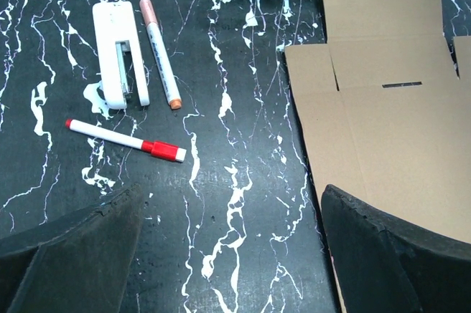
- Seen through the back of a slide of this image, which side holds the cardboard at [424, 137], right or left?
[1] left [2] right
- 1
- Would tapping the cardboard at [424, 137] from the left move it closer to the middle of the image?
[1] no [2] yes
- 1
- Suppose the picture is rotated 360 degrees. Which side of the gripper would the white pen at [171, 89] then be on, left or right?
[1] left [2] right
- 1
- Does the red-capped marker at [160, 149] come before or after the image centre in a left-to-right scan?
[1] before [2] after
- 1
